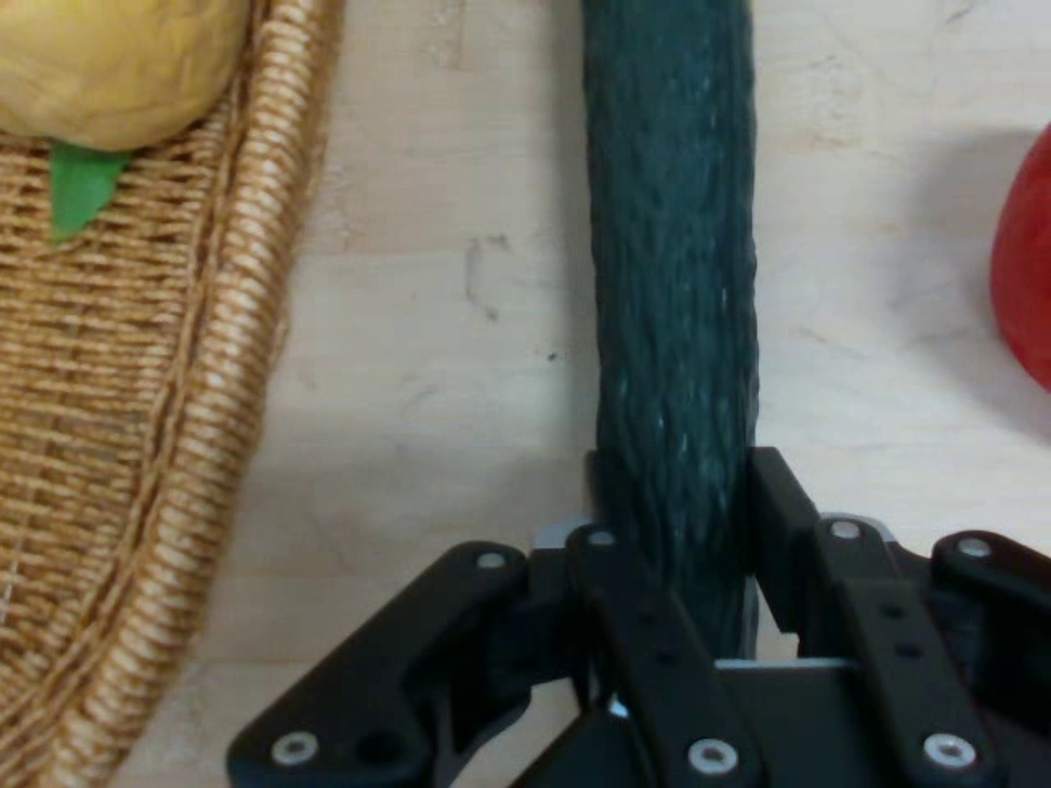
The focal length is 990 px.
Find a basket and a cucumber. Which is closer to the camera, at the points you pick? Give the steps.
Basket: at (140, 327), depth ≈ 23.8 cm
Cucumber: at (669, 77), depth ≈ 19.4 cm
Depths: 19.4 < 23.8
Answer: cucumber
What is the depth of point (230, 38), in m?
0.223
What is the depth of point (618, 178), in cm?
19.6
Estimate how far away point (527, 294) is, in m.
0.238
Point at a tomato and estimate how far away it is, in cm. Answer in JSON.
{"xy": [1020, 283], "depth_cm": 20.3}
